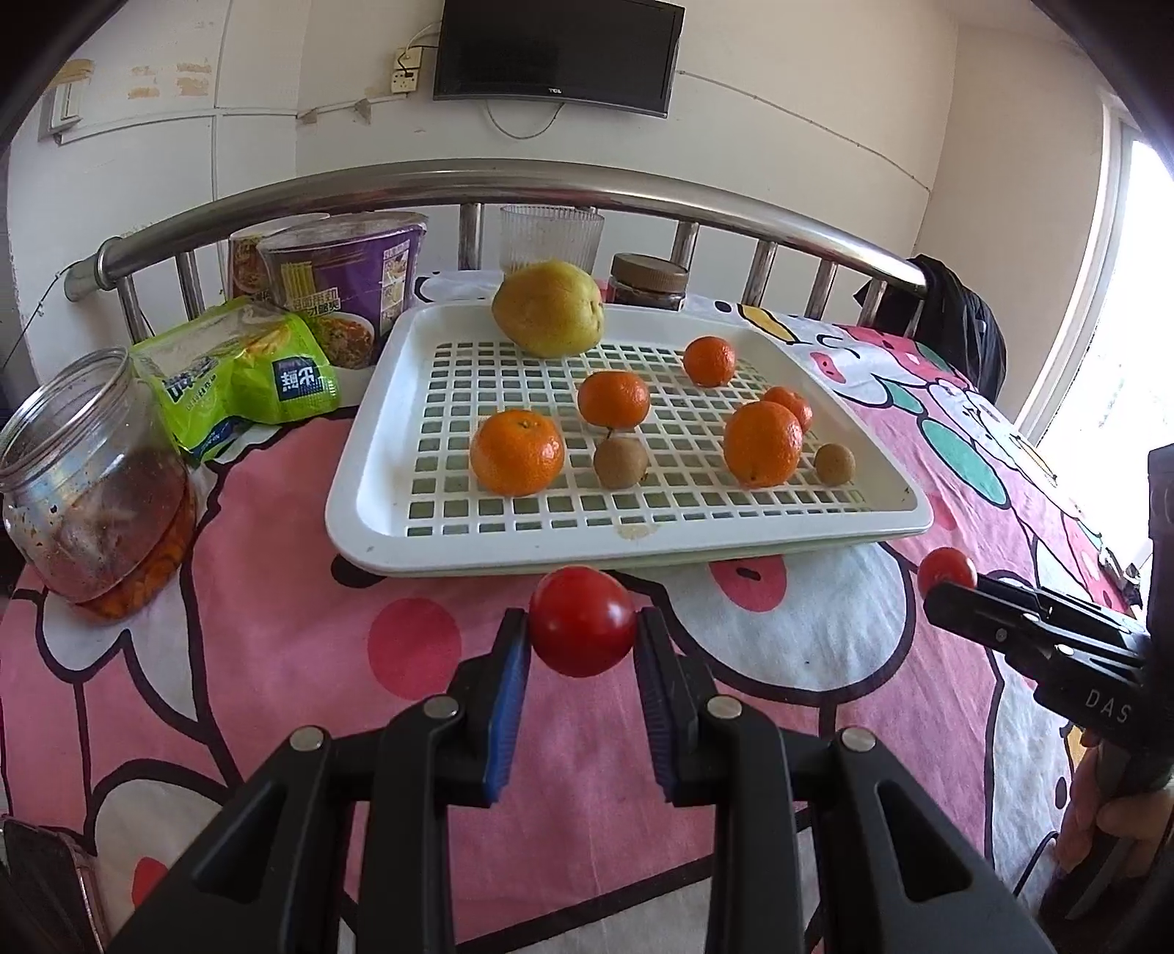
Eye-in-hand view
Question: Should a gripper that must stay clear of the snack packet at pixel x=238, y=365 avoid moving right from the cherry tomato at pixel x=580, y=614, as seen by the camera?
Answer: No

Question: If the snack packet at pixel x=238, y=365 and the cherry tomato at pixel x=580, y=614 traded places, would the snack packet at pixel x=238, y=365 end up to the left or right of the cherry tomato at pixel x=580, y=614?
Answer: Right

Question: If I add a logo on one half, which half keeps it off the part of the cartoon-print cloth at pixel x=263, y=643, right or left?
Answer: Right

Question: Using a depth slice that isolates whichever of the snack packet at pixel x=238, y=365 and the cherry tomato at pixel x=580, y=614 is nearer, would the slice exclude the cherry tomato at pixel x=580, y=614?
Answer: No

